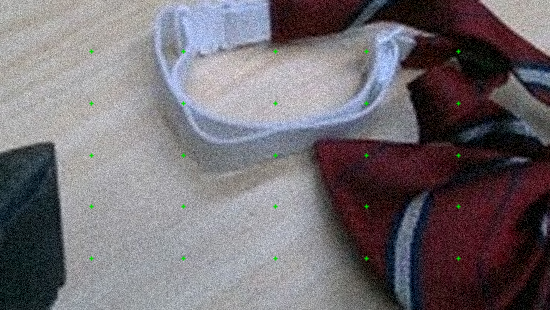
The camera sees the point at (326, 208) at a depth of 16 cm.
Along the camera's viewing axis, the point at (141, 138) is 17 cm out.
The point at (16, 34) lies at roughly 18 cm from the camera.
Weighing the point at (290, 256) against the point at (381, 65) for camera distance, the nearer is the point at (290, 256).
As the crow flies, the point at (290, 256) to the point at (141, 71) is 7 cm.
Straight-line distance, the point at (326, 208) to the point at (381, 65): 4 cm.
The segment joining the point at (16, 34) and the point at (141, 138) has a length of 5 cm.
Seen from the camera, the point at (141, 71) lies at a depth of 18 cm.
